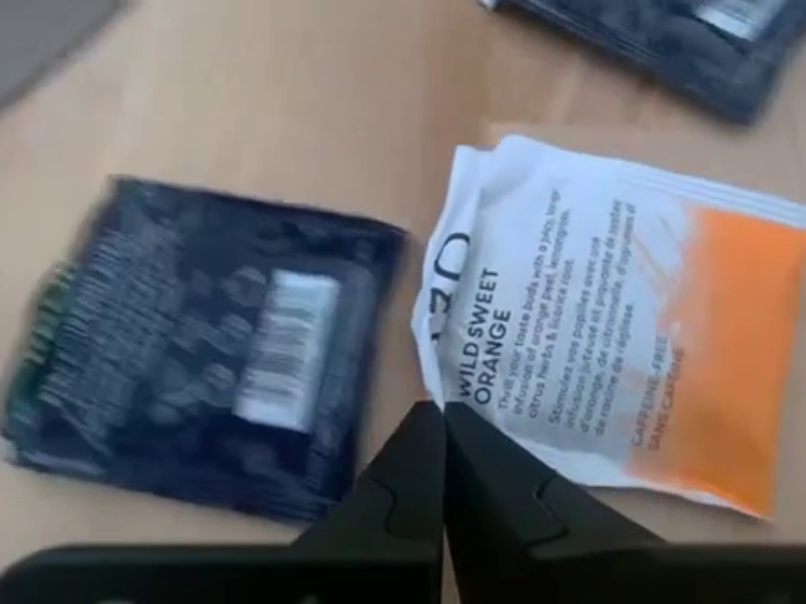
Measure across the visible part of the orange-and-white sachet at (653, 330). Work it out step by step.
Actual size ≈ 6.9 cm
Edges: (426, 286), (787, 356)
Apparent size = sqrt((787 - 426)^2 + (356 - 286)^2) = 368 px
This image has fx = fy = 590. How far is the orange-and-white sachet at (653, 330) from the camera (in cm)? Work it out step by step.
Distance from the camera = focal length * actual size / apparent size = 590 * 6.9 / 368 = 11.1 cm
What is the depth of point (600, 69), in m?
0.14
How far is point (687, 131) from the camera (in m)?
0.13
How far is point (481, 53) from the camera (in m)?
0.14
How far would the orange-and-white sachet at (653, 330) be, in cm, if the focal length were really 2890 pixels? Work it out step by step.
Distance from the camera = focal length * actual size / apparent size = 2890 * 6.9 / 368 = 54.2 cm
